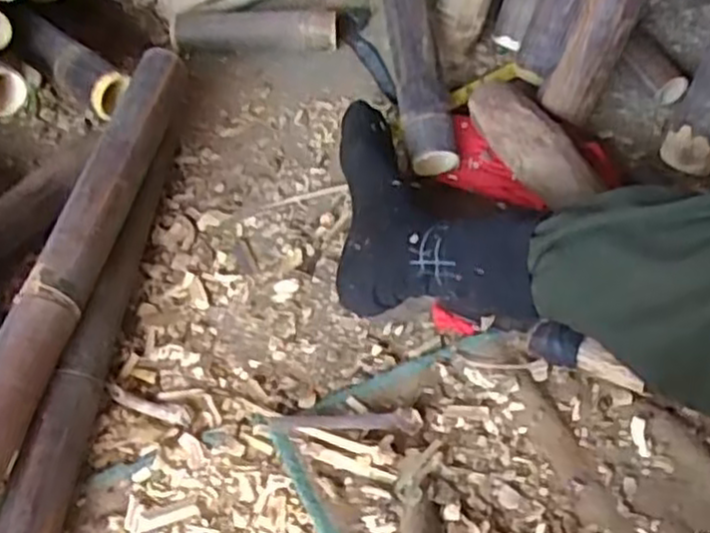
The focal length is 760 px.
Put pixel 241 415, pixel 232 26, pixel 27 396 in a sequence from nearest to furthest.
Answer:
pixel 27 396 → pixel 241 415 → pixel 232 26

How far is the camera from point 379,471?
0.638 meters

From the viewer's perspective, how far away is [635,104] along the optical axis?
0.961m

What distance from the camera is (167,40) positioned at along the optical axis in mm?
1103

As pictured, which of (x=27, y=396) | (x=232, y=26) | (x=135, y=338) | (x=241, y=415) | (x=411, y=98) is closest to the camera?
(x=27, y=396)

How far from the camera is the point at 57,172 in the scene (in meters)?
0.844

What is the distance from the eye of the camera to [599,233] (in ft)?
1.948

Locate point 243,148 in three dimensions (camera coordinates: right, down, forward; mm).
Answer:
(-137, -144, 948)

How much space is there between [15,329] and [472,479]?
41.0cm

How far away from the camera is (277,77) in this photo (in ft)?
3.387

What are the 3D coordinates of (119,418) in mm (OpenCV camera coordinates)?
(-220, 142, 698)

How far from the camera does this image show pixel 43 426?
633mm

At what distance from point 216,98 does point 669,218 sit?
630 mm

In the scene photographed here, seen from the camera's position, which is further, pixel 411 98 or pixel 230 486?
pixel 411 98

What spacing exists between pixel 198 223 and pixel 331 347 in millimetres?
232

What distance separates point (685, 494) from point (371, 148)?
446mm

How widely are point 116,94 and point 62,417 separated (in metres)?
0.414

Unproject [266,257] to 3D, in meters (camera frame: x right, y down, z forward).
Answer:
(-0.096, -0.009, 0.826)

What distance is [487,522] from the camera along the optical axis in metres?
0.609

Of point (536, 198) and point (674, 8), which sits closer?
point (536, 198)

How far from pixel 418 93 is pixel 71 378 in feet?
1.579

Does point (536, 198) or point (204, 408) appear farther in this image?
point (536, 198)

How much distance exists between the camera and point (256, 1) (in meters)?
1.129
